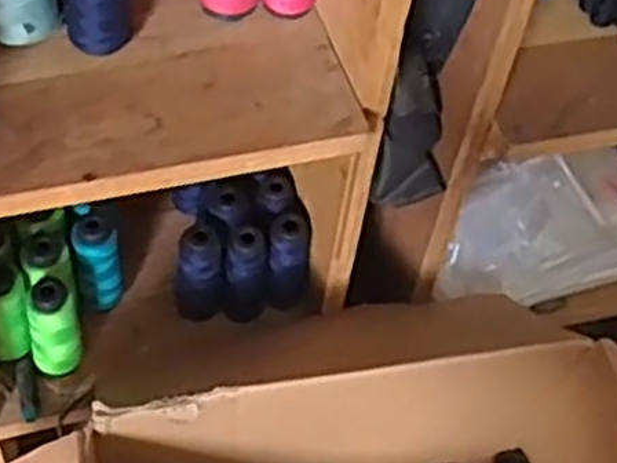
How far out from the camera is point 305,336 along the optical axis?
0.983m

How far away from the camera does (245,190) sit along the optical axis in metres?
0.942

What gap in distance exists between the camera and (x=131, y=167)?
2.214 feet

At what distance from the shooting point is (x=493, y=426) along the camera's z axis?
3.284ft

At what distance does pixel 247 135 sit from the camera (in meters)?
0.709

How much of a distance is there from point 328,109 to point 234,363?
328mm

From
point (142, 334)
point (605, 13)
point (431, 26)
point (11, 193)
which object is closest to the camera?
point (11, 193)

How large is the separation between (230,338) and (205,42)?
1.085ft

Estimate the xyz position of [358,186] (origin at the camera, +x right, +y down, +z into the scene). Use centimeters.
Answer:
(4.1, -3.7, 81.7)

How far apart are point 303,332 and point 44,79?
0.391 m

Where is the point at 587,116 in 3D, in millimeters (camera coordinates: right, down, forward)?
(226, -94, 806)

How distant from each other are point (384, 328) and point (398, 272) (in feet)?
0.188

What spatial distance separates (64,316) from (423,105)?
36.0cm

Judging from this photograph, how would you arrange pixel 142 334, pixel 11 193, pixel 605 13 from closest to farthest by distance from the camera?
pixel 11 193 < pixel 605 13 < pixel 142 334

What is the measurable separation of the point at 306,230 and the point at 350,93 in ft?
0.702

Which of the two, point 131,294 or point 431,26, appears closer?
point 431,26

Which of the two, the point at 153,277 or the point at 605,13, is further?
the point at 153,277

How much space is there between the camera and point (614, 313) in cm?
107.4

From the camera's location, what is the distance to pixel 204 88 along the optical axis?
0.731 metres

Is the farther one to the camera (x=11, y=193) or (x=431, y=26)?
(x=431, y=26)

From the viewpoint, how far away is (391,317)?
978mm

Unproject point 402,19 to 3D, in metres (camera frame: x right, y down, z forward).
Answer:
(0.065, -0.145, 0.673)

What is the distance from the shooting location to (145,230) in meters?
1.024
